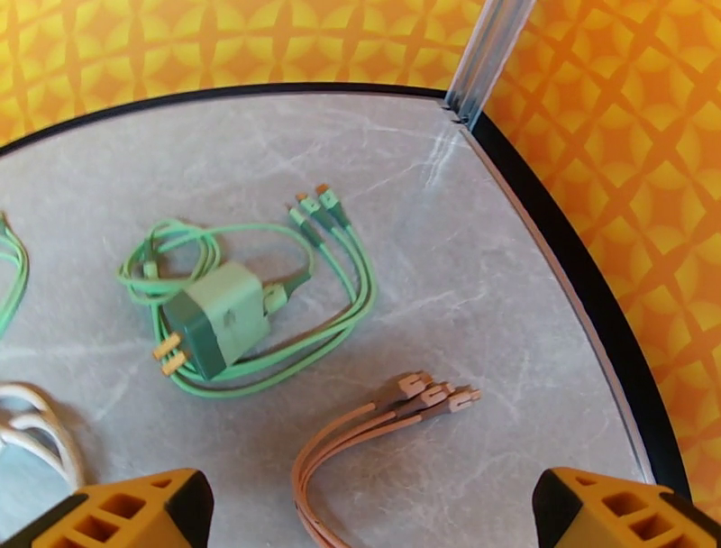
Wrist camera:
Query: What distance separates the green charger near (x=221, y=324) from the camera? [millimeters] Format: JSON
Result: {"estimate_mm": 157}
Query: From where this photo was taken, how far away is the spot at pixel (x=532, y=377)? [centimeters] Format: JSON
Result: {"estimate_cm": 22.6}
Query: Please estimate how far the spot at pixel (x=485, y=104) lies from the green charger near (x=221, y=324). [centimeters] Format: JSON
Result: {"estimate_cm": 42.4}
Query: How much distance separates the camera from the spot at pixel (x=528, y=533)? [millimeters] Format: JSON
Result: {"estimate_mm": 170}
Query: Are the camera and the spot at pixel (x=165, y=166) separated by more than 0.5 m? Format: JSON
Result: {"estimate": false}
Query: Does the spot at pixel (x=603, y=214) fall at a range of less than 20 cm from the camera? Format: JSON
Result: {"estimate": false}
